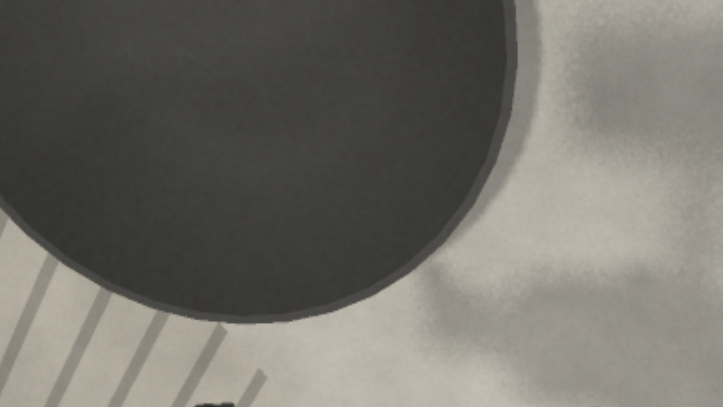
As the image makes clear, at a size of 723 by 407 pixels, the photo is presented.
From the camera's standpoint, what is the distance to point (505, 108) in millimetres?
214

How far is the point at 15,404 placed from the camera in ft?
1.10

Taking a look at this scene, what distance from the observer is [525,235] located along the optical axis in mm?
276

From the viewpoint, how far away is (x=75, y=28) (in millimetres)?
260

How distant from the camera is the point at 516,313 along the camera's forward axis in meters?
0.29

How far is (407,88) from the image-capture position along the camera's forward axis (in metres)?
0.25

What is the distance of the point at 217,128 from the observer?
27.3 centimetres

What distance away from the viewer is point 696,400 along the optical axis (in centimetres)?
29.1

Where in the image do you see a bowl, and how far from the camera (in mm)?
(222, 93), 269 mm

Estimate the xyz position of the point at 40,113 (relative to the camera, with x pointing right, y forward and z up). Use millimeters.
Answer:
(-98, 258, 27)
